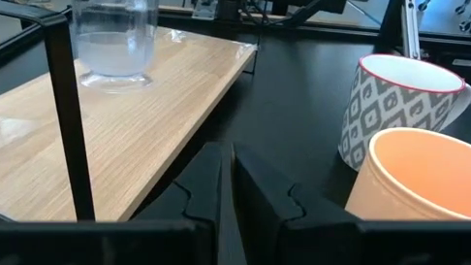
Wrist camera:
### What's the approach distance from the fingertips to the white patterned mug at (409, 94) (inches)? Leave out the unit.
5.6

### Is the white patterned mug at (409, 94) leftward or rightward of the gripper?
right

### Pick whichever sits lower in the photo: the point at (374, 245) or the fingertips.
the point at (374, 245)

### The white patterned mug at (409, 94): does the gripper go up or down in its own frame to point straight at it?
down

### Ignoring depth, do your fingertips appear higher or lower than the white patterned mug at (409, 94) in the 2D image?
lower

